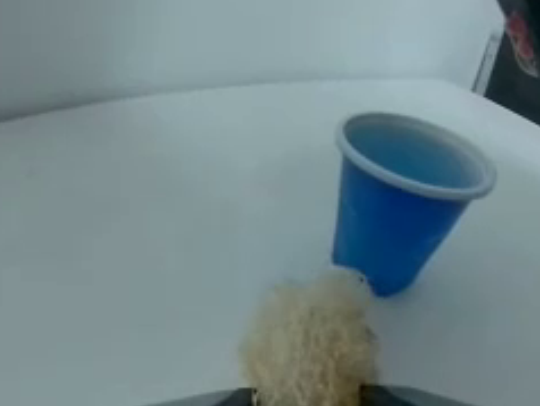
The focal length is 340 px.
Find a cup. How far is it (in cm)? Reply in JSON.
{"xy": [405, 200], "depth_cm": 13.6}
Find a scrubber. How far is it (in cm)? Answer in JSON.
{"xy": [307, 375], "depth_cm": 10.1}
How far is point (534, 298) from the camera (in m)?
0.202
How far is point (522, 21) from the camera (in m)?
0.155
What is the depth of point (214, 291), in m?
0.176
